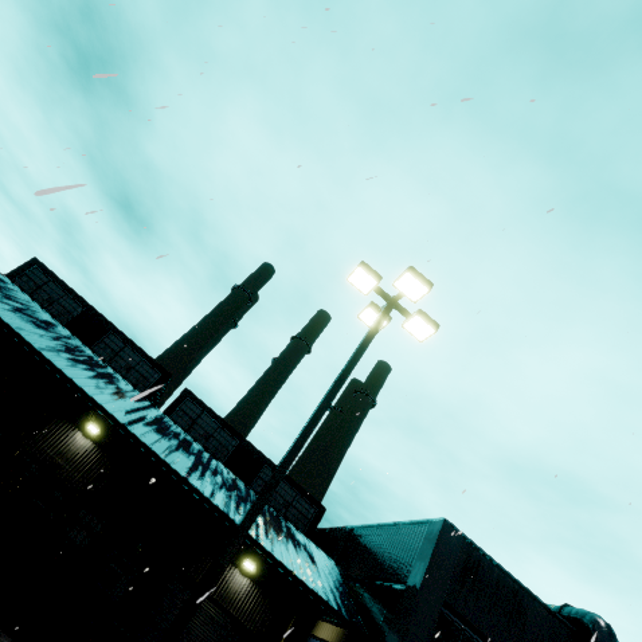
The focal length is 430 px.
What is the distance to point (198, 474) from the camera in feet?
56.9

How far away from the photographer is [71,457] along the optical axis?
1974 centimetres

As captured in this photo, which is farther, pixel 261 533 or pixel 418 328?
pixel 261 533

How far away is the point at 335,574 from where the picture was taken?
2049 centimetres

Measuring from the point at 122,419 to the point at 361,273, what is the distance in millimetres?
11032

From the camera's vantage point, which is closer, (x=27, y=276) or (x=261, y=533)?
(x=261, y=533)

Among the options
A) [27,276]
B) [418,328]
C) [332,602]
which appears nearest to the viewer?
[418,328]

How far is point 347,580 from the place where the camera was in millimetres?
21063

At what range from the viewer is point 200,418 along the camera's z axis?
25694mm

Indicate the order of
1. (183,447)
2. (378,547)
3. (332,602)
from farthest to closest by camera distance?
(378,547) > (183,447) > (332,602)

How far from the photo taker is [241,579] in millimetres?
20589

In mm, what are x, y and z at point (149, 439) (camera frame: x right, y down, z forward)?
(-6363, 4298, 16397)

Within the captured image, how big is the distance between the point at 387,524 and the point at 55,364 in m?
15.7

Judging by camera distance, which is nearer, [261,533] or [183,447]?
[261,533]

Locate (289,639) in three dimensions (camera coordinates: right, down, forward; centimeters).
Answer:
(-140, 1374, 2029)

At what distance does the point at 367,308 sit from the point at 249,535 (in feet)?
31.9

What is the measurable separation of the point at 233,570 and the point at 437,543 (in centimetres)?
954

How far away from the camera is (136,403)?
1958cm

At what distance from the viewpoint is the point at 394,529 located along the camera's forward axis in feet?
67.4

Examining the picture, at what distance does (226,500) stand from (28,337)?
9.53 metres

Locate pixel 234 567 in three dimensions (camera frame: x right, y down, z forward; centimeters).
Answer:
(-394, 1098, 2066)

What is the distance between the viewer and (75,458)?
19.8 metres

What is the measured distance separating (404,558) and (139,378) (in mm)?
16674
